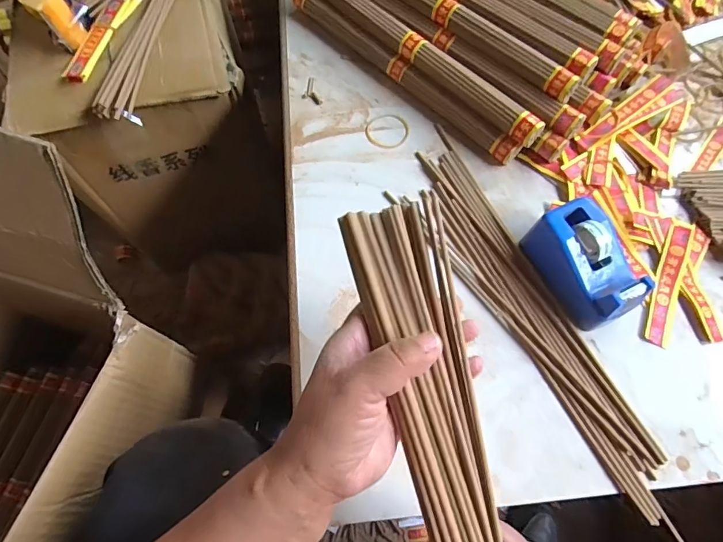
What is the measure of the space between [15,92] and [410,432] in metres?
0.592

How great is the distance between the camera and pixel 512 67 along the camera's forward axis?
43.0 cm

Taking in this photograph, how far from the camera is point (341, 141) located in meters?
0.450

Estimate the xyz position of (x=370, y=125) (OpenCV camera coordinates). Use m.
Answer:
(0.010, -0.153, 0.457)

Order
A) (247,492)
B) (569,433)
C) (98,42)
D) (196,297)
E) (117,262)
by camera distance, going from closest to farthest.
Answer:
(247,492), (569,433), (98,42), (196,297), (117,262)

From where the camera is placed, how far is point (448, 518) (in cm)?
23.8

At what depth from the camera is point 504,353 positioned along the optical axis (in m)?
0.361

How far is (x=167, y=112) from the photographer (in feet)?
1.772

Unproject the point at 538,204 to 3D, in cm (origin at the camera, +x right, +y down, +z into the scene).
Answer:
(17.3, -6.5, 42.3)

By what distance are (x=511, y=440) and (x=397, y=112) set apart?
336 millimetres

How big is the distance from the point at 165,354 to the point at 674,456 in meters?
0.449

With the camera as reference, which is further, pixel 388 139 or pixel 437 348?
pixel 388 139

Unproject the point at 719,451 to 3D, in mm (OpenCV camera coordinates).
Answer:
(275, 139, 332)

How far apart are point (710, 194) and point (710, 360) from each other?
16.4 centimetres

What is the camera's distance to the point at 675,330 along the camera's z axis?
0.370 m

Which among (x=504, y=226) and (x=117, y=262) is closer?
(x=504, y=226)

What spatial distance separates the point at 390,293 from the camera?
25.3cm

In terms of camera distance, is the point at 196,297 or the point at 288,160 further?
the point at 196,297

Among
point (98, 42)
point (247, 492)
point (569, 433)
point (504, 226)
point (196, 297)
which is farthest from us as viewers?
point (196, 297)

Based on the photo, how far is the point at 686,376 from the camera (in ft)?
1.172

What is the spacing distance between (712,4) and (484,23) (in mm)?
341

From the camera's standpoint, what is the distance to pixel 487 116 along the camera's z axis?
43.1cm

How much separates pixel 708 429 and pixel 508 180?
266 mm
